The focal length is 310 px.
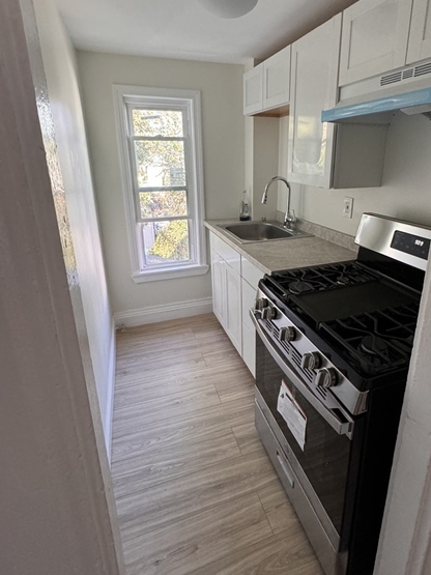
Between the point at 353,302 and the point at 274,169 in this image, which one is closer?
the point at 353,302

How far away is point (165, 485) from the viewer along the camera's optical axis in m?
1.72

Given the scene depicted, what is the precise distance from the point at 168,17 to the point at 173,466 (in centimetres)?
252

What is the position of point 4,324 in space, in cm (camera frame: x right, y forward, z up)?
(-25, 41, -4)

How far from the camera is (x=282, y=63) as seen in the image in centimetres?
182

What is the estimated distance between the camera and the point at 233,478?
5.57 ft

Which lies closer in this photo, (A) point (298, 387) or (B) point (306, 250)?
(A) point (298, 387)

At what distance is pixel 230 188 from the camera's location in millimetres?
2912

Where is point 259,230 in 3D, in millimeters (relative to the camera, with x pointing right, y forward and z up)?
(412, 2763, 540)

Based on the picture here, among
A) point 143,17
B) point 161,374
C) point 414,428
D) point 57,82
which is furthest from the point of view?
point 161,374

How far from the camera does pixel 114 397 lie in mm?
2293

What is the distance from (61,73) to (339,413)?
1.95 metres

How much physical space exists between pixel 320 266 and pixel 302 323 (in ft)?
1.98

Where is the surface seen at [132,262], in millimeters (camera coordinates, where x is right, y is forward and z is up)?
(-758, 2976, 262)

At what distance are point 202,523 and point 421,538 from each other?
38.2 inches

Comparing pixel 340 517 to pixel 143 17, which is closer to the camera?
pixel 340 517

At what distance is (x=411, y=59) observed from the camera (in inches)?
39.5

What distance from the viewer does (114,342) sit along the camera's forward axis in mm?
2838

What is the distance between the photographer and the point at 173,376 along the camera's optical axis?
2.45 m

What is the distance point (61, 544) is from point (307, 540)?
125cm

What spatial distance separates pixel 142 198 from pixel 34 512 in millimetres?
2649

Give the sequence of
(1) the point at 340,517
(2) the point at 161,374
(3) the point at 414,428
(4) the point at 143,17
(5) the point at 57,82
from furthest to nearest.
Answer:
1. (2) the point at 161,374
2. (4) the point at 143,17
3. (5) the point at 57,82
4. (1) the point at 340,517
5. (3) the point at 414,428

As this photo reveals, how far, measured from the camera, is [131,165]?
2.70m
